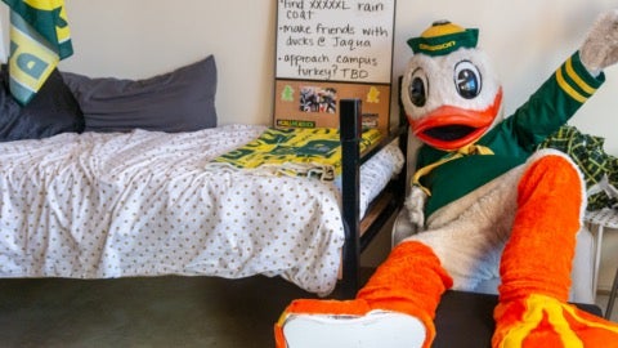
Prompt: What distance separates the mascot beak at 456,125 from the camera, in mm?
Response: Looks like 3691 mm.

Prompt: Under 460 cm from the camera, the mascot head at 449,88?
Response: Yep

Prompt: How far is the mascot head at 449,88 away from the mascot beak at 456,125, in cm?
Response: About 15 cm, straight-line.

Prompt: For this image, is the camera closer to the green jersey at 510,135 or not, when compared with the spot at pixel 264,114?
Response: Yep

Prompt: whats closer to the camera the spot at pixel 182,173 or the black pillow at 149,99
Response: I'd say the spot at pixel 182,173.

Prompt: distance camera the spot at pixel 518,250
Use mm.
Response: I'd estimate 3129 mm.

